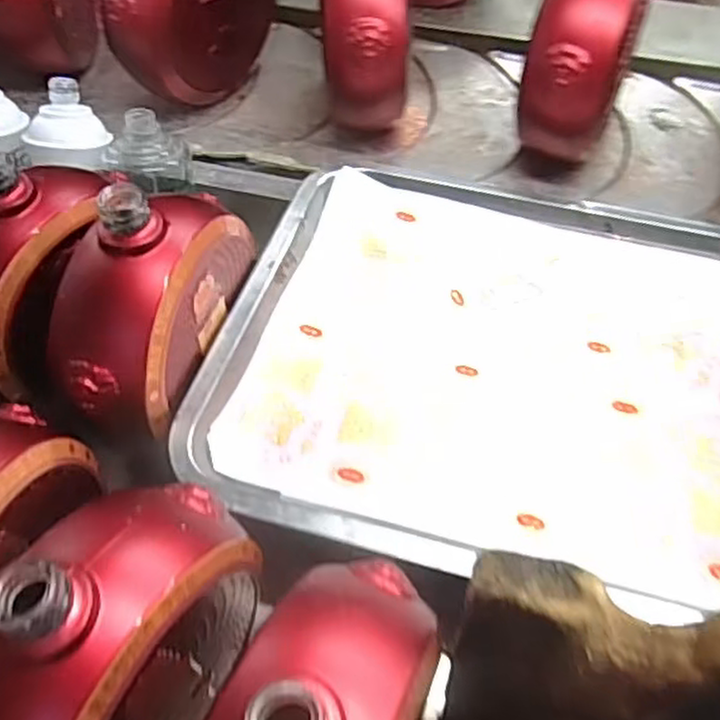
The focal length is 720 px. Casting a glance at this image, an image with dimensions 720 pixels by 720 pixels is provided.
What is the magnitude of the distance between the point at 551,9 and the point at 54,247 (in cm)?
33.2

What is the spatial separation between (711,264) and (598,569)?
21.5cm

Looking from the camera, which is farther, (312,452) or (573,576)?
(312,452)

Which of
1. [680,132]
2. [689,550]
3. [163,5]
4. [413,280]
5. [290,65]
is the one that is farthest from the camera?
[290,65]

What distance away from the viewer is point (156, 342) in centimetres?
33.5

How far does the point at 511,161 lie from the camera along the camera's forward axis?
20.95 inches

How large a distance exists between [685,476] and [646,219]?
0.580ft

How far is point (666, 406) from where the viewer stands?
1.250 feet

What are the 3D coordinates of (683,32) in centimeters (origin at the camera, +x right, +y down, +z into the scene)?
(27.5, -27.9, 58.7)

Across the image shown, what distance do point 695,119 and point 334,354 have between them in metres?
0.363

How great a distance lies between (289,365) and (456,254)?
131 millimetres

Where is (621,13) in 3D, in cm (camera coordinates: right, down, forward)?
(15.9, -21.1, 42.1)

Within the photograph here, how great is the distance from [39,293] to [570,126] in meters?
0.336

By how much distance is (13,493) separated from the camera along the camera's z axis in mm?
288

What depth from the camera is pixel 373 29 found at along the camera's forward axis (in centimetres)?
44.8

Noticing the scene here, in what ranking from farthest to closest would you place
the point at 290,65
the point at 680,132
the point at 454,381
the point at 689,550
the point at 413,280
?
the point at 290,65
the point at 680,132
the point at 413,280
the point at 454,381
the point at 689,550

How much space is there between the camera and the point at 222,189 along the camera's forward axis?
49.9 cm

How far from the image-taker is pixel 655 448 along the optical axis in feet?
1.208

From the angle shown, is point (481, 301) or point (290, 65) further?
point (290, 65)

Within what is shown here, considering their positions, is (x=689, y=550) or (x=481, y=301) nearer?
(x=689, y=550)

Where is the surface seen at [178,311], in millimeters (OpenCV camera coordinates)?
(-86, -24, 345)

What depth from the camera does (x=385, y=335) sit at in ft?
1.352

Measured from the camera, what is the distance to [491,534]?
1.100 ft
